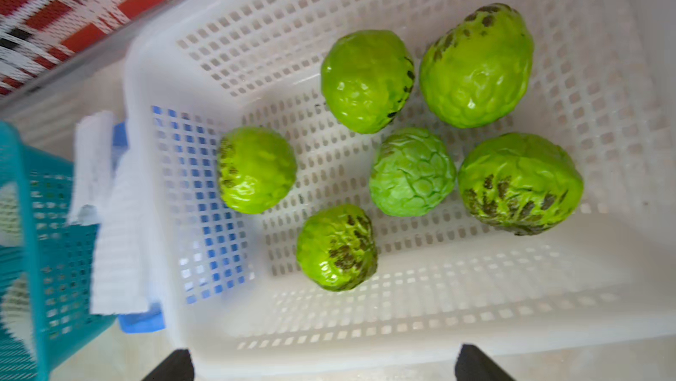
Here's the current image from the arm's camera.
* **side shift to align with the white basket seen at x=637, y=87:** right 6.8 in
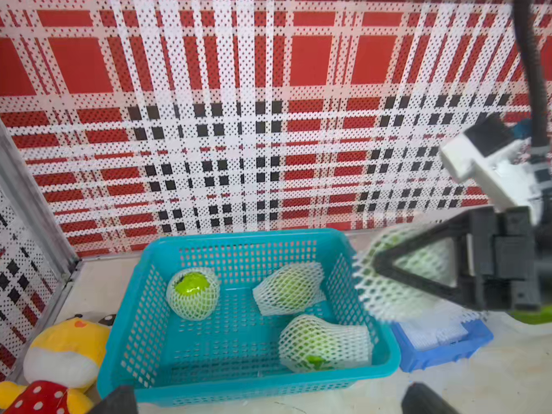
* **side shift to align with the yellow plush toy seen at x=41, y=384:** left 11.0 in
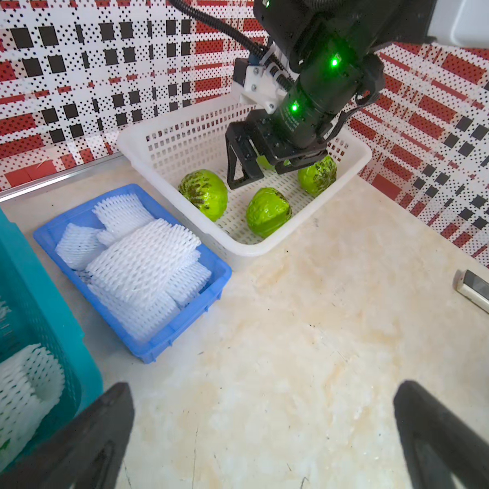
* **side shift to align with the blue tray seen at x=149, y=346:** left 4.3 in
